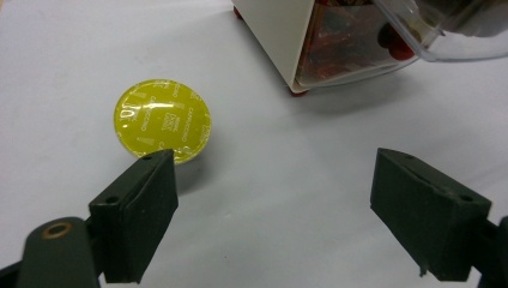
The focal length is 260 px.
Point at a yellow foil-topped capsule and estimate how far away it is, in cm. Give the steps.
Pixel: (163, 120)
Opposite edges: (114, 111), (209, 128)
Size in pixels = √((209 − 114)² + (128 − 111)²) = 97 px
Actual size ≈ 5.2 cm
Depth = focal length × actual size / size in pixels = 260 × 5.2 / 97 = 13.9 cm
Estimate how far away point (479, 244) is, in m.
0.06
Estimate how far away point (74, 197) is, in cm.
15.3
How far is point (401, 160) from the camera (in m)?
0.09
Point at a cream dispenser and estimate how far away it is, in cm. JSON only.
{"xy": [282, 36], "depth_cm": 17.7}
